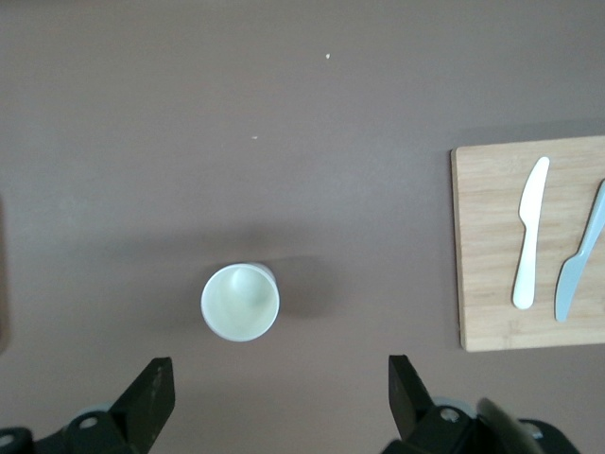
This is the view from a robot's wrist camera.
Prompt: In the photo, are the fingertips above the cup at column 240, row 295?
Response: no

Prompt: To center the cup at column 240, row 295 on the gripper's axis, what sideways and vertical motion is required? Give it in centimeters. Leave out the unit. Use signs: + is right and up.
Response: [-6, -5]

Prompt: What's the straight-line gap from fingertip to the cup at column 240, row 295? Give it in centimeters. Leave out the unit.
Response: 28

